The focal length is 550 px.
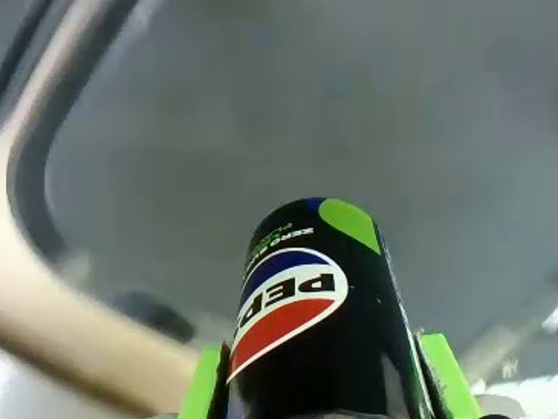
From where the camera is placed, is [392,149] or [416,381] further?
[392,149]

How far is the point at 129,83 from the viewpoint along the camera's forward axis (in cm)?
21.0

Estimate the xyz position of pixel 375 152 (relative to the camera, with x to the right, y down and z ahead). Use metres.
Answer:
(0.040, -0.024, 0.230)

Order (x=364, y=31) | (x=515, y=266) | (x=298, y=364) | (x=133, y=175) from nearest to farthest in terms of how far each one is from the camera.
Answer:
(x=298, y=364), (x=364, y=31), (x=133, y=175), (x=515, y=266)

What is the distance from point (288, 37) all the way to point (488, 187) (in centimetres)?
11.4

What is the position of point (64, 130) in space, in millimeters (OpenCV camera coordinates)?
(-89, -32, 217)

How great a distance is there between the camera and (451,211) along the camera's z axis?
247mm

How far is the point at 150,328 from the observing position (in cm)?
26.2

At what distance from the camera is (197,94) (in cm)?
21.4

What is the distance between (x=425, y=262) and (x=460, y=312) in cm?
4.1

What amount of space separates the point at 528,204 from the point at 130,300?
0.196 meters

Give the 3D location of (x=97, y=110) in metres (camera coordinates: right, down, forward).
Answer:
(-0.074, -0.040, 0.215)

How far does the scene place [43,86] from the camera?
0.680 ft

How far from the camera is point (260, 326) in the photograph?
128 millimetres

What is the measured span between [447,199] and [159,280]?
137mm

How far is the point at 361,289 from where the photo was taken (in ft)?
0.442

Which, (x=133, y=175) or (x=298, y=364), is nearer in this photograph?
(x=298, y=364)

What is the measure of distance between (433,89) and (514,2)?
0.051 m

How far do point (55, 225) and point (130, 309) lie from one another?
0.054 meters

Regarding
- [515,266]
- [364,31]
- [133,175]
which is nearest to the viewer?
[364,31]

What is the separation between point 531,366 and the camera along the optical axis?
49.9 centimetres

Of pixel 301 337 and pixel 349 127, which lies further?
pixel 349 127

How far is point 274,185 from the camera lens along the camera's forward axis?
0.772 ft
